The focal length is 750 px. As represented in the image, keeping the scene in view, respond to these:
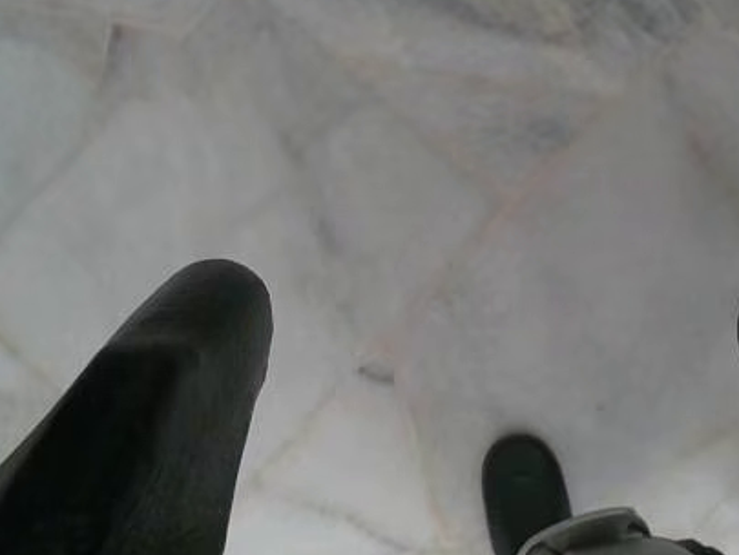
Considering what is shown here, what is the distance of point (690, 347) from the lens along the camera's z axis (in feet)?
1.967

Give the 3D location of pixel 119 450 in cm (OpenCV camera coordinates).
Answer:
(-2.1, 1.4, 6.6)

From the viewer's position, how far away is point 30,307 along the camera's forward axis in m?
0.681

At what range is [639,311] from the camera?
0.605m

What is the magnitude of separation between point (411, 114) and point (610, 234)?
0.198 metres

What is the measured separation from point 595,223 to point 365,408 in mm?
249

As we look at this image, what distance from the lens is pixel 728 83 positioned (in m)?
0.599

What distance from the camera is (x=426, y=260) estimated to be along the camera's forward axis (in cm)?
63.0

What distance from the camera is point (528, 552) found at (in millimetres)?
348

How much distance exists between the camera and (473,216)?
2.053ft

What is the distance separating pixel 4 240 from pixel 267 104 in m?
0.257

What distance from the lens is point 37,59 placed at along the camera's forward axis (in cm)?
68.3

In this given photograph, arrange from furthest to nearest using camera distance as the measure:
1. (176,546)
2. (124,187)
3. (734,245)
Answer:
(124,187), (734,245), (176,546)

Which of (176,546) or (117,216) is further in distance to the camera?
(117,216)

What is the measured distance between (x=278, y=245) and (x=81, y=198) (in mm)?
178

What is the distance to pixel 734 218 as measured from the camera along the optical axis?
0.597m

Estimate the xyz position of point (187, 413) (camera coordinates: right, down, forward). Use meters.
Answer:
(-0.017, 0.013, 0.074)

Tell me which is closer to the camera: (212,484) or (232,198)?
(212,484)

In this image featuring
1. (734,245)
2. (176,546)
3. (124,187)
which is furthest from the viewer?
(124,187)

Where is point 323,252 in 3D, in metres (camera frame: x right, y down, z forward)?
(-0.038, -0.022, 0.644)

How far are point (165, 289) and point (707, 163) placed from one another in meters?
0.600

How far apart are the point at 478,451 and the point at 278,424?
0.171 metres
